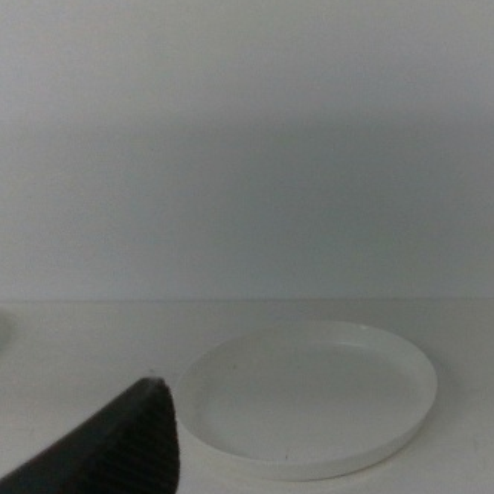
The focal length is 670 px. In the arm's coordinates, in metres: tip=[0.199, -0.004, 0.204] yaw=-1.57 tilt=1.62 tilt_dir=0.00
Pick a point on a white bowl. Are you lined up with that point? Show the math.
White bowl: pixel (308, 395)
Going straight down, the gripper lands: below the picture
Offset right in the picture ≈ -0.041 m
Offset up in the picture ≈ 0.343 m
Picture right, in the arm's axes = (cos(yaw), sin(yaw)) = (cos(-1.57), sin(-1.57)) = (0.001, -1.000)
Picture up, in the arm's axes = (-sin(yaw), cos(yaw)) = (1.000, 0.001)
Move = offset right · picture right + offset up · picture up = -0.041 · (0.001, -1.000) + 0.343 · (1.000, 0.001) = (0.343, 0.041) m
Goal = tip + move = (0.199, -0.004) + (0.343, 0.041) = (0.542, 0.037) m
Distance to move = √(0.343² + 0.041²) = 0.345 m
Lined up (within 0.02 m)? 0.345 ≥ 0.02, so no
